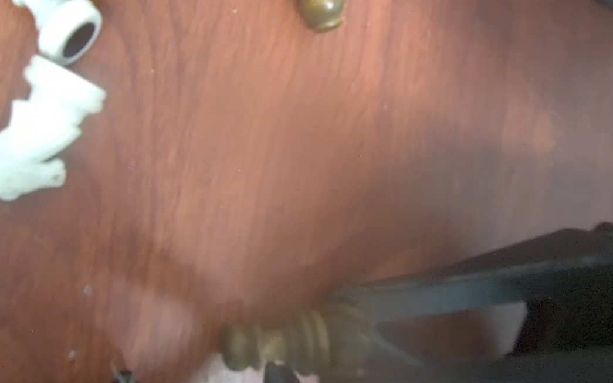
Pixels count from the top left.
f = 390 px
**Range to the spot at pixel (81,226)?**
3.5 inches

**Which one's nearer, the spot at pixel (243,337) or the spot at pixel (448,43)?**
the spot at pixel (243,337)

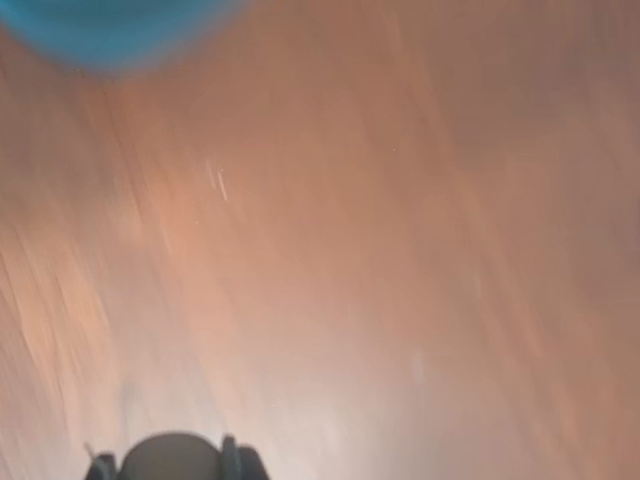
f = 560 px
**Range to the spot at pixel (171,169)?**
9.2 inches

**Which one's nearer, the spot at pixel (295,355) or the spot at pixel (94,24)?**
the spot at pixel (94,24)

